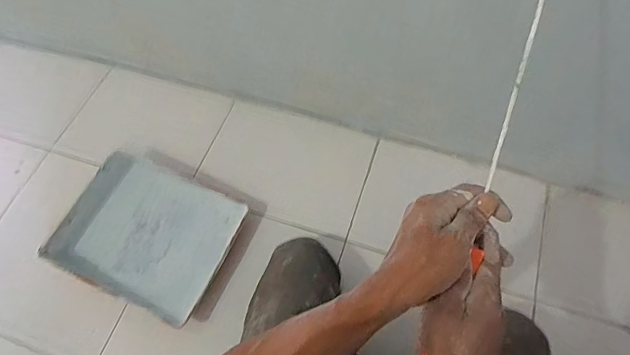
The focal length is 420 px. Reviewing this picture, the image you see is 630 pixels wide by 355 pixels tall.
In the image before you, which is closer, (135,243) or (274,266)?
(274,266)

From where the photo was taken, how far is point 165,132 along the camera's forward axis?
4.115ft

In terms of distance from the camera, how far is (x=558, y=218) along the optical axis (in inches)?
34.16

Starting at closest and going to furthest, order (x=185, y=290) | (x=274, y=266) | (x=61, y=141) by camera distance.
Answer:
(x=274, y=266)
(x=185, y=290)
(x=61, y=141)

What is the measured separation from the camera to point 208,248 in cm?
91.9

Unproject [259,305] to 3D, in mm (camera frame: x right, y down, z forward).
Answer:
(-91, 214, 731)

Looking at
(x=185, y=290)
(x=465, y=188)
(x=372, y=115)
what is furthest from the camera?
(x=372, y=115)

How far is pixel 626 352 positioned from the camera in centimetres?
78.0

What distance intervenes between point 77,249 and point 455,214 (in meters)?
0.883

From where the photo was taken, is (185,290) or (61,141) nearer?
(185,290)

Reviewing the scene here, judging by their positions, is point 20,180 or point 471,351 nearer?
point 471,351

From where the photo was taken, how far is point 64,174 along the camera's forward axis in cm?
114.5

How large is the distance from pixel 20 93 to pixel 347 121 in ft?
3.399

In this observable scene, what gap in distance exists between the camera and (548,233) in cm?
87.2

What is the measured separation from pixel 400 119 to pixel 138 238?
66.1 centimetres

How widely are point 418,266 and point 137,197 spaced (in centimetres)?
81.3

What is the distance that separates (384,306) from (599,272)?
2.296 feet

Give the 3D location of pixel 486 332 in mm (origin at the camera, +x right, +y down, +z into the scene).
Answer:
(148, 133, 359)

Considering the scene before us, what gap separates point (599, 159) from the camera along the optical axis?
77.2 centimetres

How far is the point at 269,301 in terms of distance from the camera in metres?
0.717

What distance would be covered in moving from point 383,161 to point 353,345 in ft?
1.994

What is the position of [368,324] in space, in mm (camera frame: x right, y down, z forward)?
(48, 129, 374)

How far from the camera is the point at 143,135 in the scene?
123.4 cm
